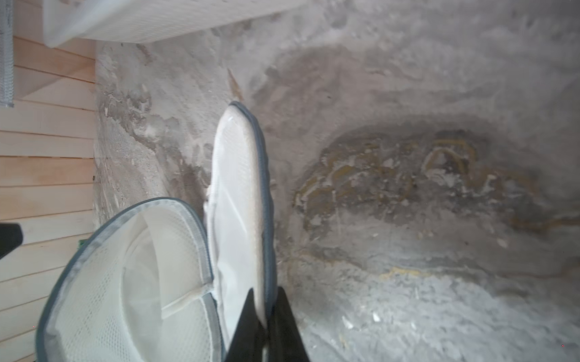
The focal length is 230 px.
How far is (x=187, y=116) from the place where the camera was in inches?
9.62

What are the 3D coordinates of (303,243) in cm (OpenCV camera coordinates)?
(0.8, 4.1, 16.2)

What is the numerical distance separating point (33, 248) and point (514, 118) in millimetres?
844

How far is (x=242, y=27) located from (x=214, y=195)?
138 mm

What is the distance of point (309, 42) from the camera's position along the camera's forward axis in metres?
0.148

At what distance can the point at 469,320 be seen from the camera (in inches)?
4.41

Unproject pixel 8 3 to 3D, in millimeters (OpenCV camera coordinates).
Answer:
(-511, -302, 346)

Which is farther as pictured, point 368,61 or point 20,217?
point 20,217

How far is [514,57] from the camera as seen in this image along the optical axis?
3.81 inches

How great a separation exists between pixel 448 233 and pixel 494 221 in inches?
0.66

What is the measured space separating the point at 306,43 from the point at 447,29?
0.077 metres

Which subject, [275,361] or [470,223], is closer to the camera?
[275,361]

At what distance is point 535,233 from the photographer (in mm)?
98

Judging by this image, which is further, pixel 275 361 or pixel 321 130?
pixel 321 130

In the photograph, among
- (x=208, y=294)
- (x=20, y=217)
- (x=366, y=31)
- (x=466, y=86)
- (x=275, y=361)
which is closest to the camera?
(x=275, y=361)

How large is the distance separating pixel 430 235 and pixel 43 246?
803 mm

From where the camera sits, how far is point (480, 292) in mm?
109

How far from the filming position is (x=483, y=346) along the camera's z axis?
110 millimetres

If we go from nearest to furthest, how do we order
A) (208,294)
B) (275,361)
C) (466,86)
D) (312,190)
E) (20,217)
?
(275,361)
(466,86)
(312,190)
(208,294)
(20,217)

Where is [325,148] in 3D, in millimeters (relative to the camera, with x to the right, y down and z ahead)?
(22, -20, 147)

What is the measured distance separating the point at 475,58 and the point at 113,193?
550 mm

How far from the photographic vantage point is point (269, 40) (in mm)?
167

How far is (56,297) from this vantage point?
0.529ft
